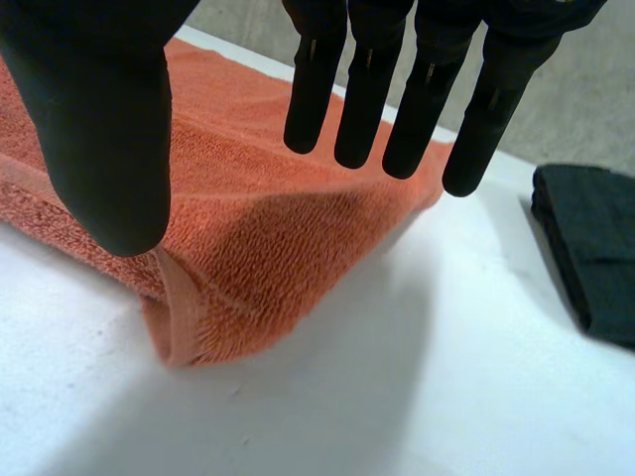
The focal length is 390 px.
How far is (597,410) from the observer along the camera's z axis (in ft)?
0.544

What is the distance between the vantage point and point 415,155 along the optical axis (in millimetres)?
159

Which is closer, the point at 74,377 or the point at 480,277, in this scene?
the point at 74,377

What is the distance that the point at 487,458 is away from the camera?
0.131 metres

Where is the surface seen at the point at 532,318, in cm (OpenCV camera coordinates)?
(11.8, 4.6, 21.0)

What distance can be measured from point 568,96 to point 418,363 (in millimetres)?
540

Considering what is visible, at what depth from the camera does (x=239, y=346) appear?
13.6 cm

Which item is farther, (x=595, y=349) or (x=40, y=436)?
(x=595, y=349)

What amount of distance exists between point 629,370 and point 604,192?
0.496ft

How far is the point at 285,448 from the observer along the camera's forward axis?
113 millimetres

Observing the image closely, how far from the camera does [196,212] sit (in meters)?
0.172

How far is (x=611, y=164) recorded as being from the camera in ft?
1.815

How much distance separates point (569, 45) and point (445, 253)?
1.465 feet

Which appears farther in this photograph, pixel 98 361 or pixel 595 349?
pixel 595 349

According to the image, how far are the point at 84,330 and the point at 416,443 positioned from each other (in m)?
0.113

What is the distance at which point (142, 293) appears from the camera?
0.139m

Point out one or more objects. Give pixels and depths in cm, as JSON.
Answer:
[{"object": "folded dark cloth", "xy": [590, 247], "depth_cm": 23.7}]

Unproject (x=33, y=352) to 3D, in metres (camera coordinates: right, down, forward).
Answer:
(-0.082, 0.034, 0.113)
